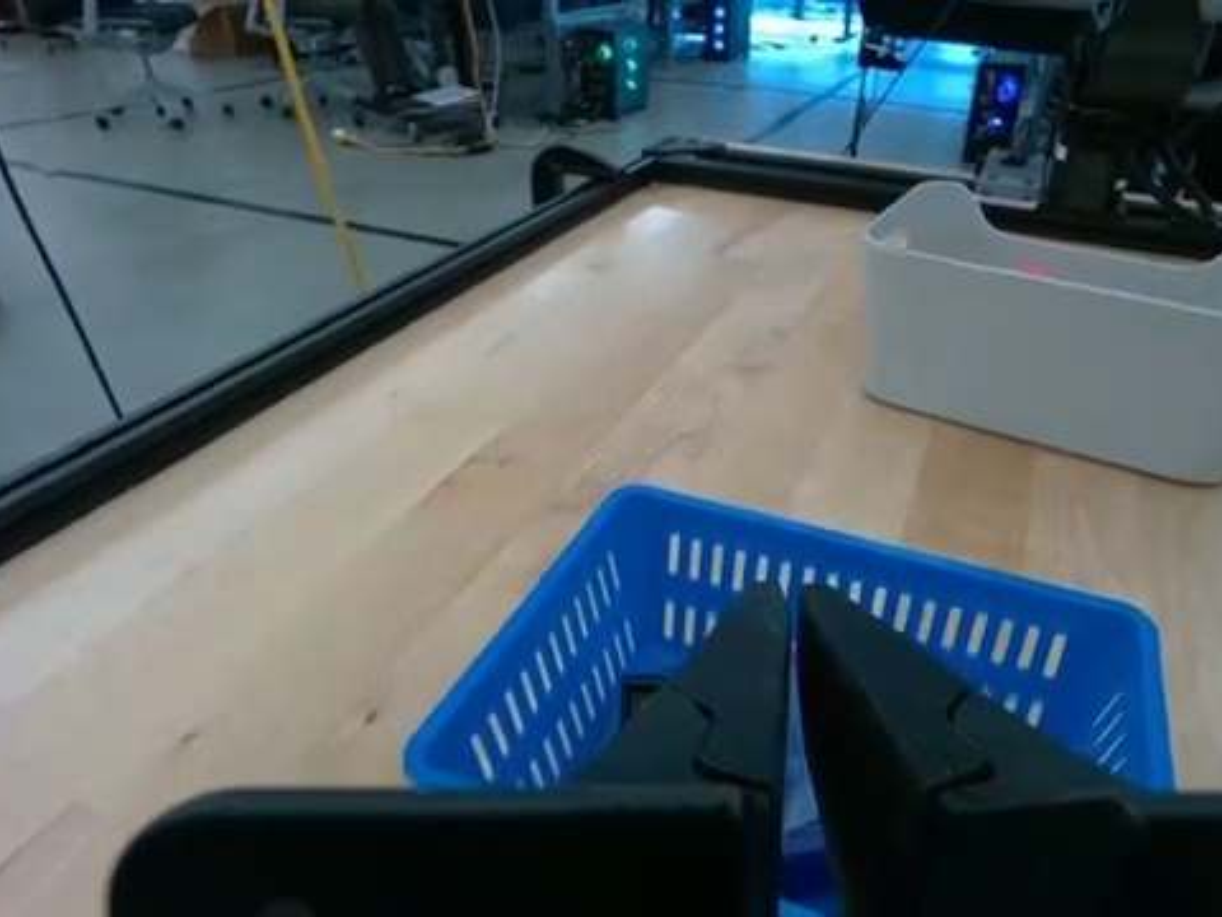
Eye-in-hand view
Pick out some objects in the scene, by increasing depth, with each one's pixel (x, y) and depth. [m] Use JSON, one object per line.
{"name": "blue plastic basket", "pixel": [650, 574], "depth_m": 0.267}
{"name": "black computer tower", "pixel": [609, 64], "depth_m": 3.700}

